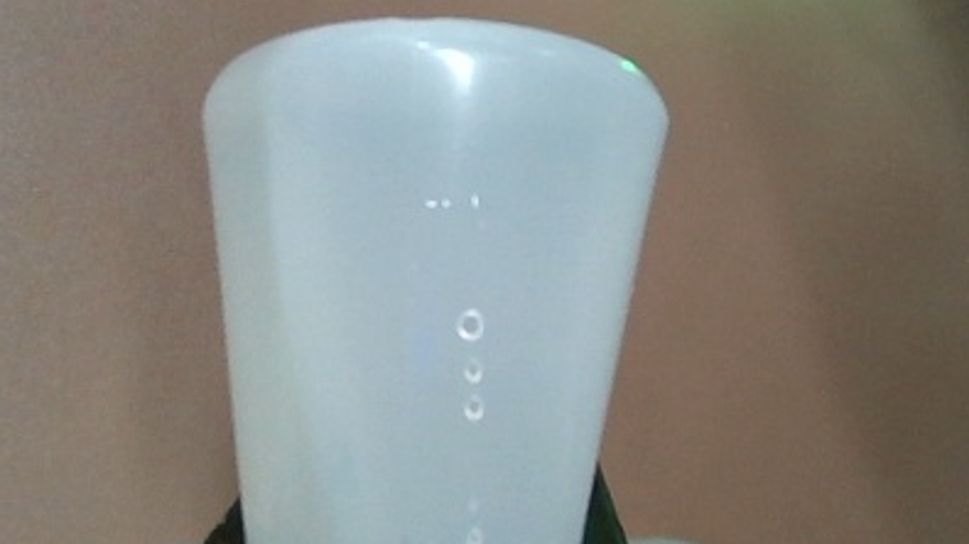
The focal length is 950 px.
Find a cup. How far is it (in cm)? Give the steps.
Position in the image: (430, 185)
Edge pixels: (231, 374), (612, 374)
Size in the image = 612 - 231 = 381 px
Real size: about 5.7 cm
Distance = focal length * real size / size in the image = 950 * 5.7 / 381 = 14.2 cm
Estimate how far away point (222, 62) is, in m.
0.361
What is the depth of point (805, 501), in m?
0.420
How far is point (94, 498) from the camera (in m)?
0.291
